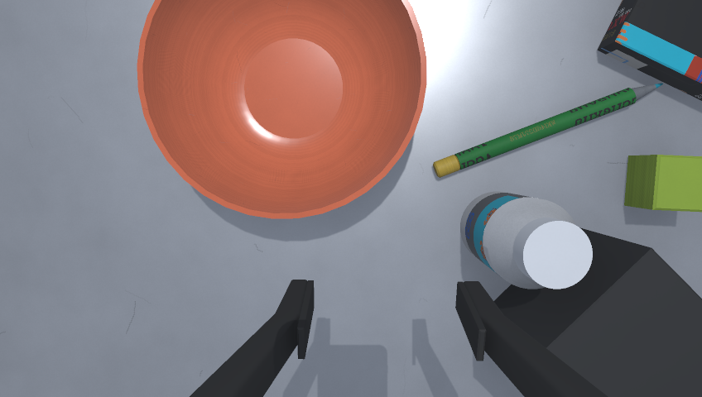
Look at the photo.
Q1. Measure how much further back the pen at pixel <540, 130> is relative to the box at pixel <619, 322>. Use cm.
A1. 6.6

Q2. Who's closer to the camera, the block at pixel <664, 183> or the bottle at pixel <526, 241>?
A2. bottle

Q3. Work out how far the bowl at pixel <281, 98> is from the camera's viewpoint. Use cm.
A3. 29.0

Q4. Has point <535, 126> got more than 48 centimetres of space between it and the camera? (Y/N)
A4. N.

